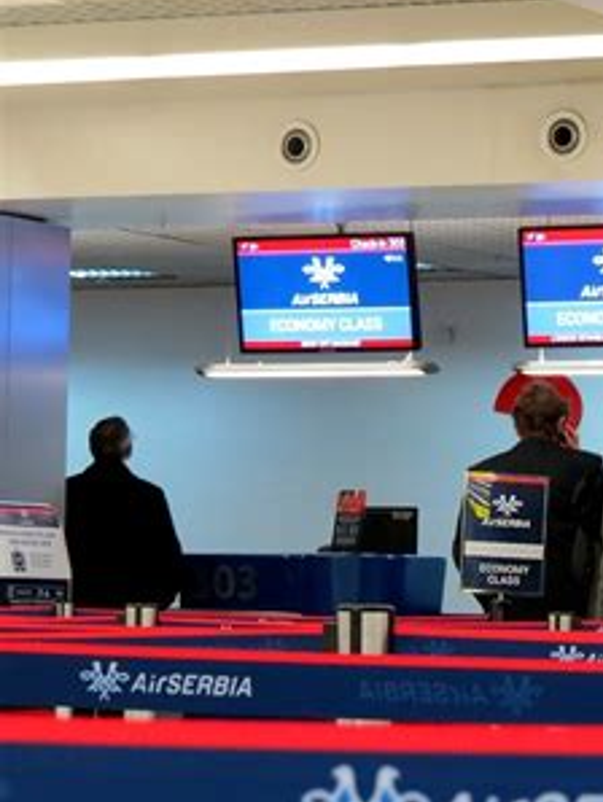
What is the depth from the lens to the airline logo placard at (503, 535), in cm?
1120.0
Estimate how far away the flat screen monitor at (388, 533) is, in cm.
2273.3
